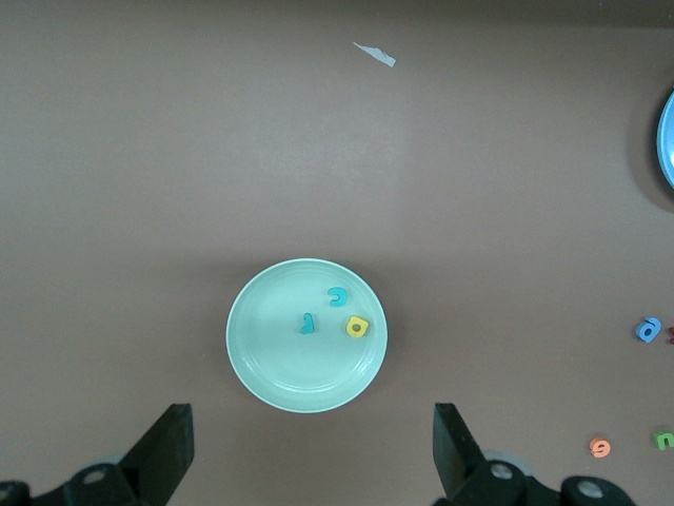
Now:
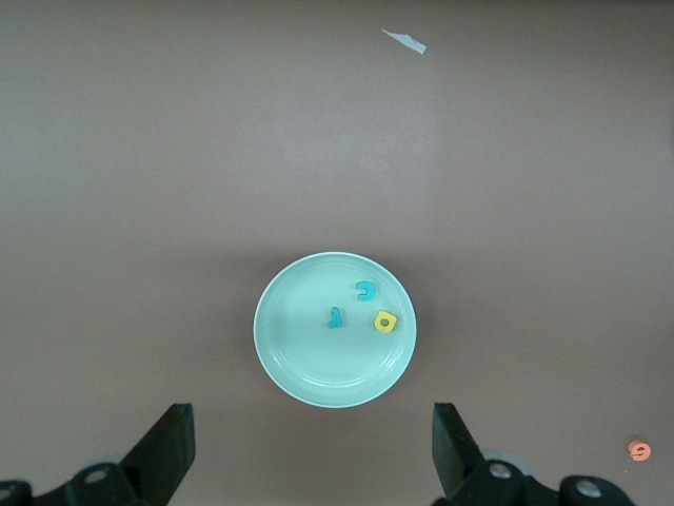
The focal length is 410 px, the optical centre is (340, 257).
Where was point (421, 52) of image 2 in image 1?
[391, 65]
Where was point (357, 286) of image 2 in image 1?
[329, 292]
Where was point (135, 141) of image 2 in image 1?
[106, 147]
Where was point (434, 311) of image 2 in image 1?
[404, 316]
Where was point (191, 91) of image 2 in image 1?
[163, 98]
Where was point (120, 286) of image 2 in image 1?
[90, 293]
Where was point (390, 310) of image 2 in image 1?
[361, 315]
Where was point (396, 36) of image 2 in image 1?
[367, 49]
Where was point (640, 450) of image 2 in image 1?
[601, 447]
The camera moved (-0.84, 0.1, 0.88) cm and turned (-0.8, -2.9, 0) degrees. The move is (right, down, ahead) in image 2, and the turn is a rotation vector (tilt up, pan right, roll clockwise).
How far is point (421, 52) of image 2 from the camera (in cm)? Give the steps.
Same point in image 1: (391, 65)
Lens distortion: small
Without the rotation = (391, 65) rotated by (0.8, 2.9, 0) degrees = (413, 56)
Disparity in x = 413 − 421 = -8 px, too small to triangulate
Depth by eye ≈ 47.1 cm
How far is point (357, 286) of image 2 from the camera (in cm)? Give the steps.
Same point in image 1: (329, 292)
Lens distortion: small
Without the rotation = (329, 292) rotated by (0.8, 2.9, 0) degrees = (350, 286)
Disparity in x = 350 − 357 = -7 px, too small to triangulate
Depth by eye ≈ 50.3 cm
